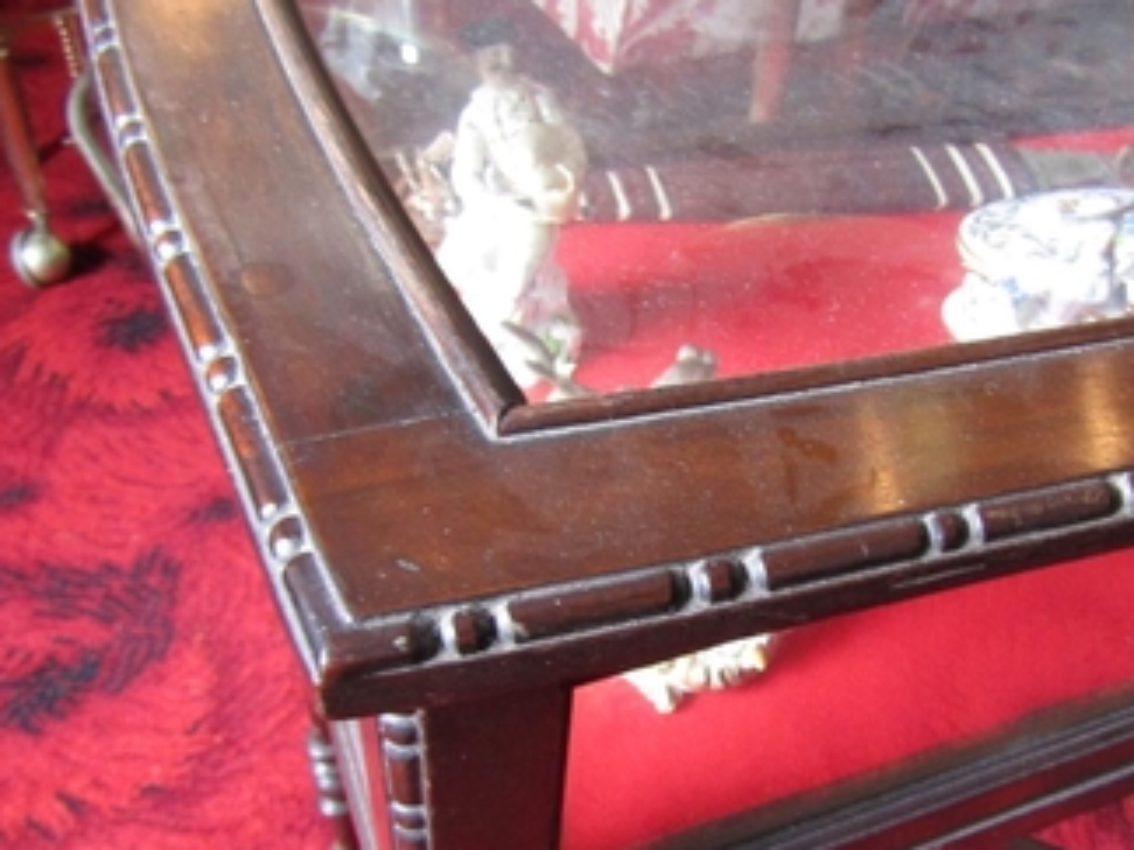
Prompt: Estimate how far from the lens the cherub figurine @ <516, 215> is.
Response: About 28.0 inches.

